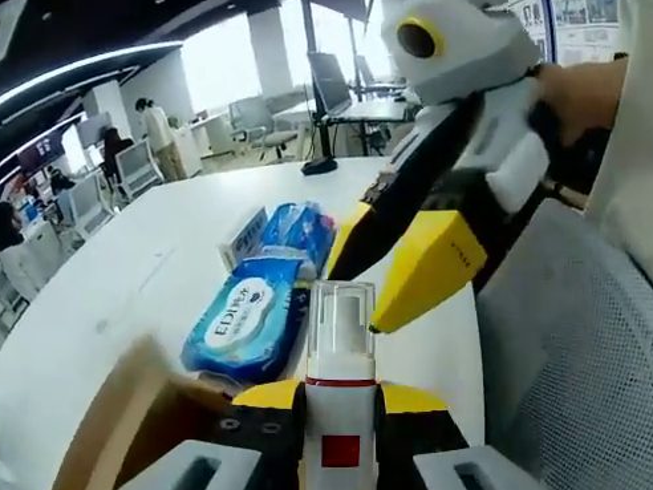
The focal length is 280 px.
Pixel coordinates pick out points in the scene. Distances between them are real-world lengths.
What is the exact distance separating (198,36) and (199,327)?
552.2 cm

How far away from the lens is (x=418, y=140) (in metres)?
0.147

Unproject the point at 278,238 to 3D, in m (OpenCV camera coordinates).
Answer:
(-0.069, -0.009, 0.396)

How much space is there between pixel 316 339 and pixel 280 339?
189mm

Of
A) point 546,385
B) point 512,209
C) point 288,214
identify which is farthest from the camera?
point 288,214

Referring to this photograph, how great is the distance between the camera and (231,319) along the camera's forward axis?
0.302 metres

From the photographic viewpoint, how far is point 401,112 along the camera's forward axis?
2.845 ft

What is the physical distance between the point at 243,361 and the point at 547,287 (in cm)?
30.7

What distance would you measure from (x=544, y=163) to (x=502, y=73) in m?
0.050

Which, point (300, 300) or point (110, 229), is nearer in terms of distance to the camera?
point (300, 300)

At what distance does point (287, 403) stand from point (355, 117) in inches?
35.33

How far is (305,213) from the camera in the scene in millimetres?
428

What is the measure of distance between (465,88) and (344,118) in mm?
794

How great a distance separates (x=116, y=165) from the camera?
221.4 cm

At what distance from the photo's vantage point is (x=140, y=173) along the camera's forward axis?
8.224ft

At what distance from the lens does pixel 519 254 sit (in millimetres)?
257

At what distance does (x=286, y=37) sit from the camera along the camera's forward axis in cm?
354.1

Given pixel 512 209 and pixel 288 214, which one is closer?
pixel 512 209

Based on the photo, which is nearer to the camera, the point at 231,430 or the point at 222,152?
the point at 231,430

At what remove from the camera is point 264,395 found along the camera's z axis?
8.9 centimetres

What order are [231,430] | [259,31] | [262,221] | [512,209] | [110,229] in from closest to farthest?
[231,430] → [512,209] → [262,221] → [110,229] → [259,31]

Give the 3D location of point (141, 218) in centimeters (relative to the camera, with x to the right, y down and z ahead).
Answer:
(-61.1, -9.1, 77.4)

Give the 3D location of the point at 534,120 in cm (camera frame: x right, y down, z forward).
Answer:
(8.4, -5.2, 8.2)
